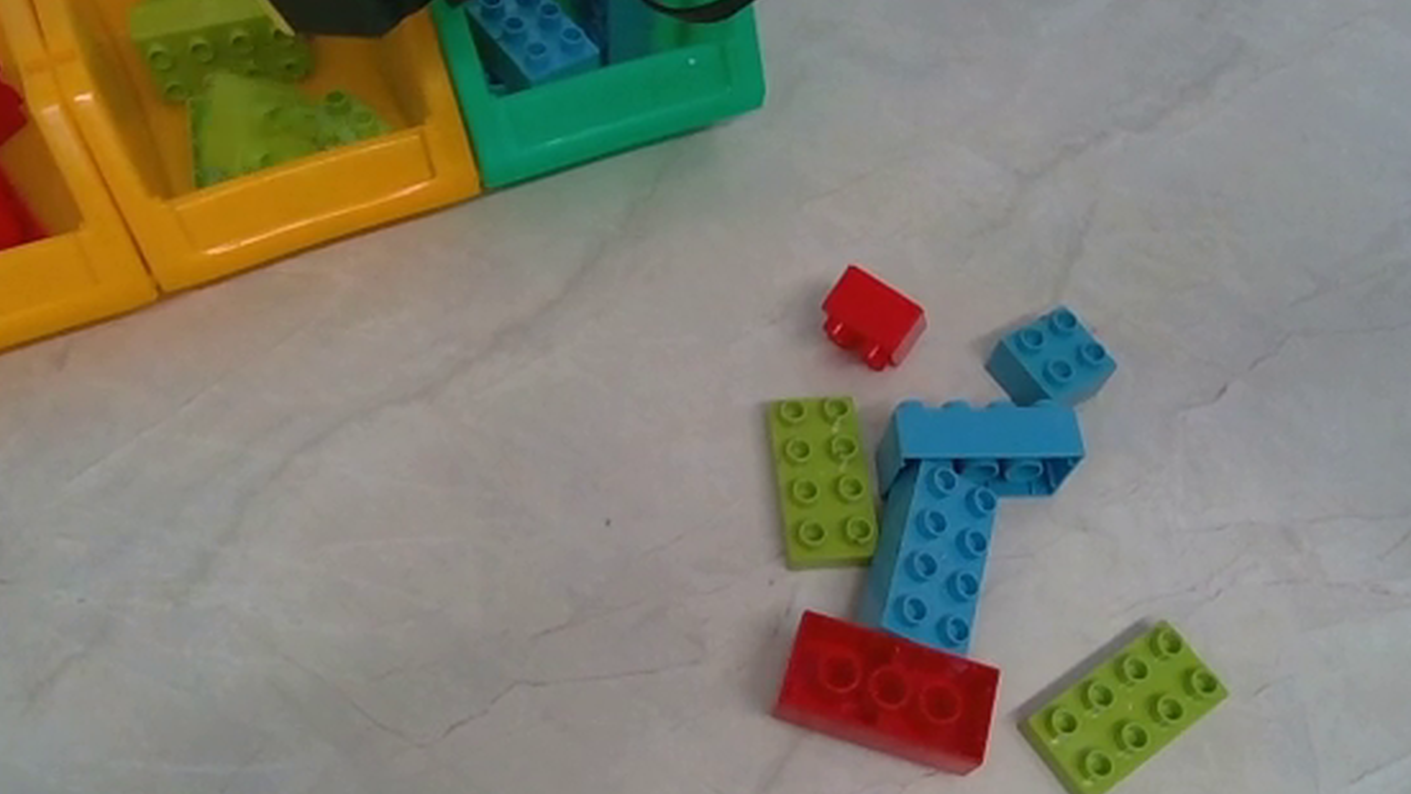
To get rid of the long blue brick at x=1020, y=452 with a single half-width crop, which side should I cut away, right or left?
right
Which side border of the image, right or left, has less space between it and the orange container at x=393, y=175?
left
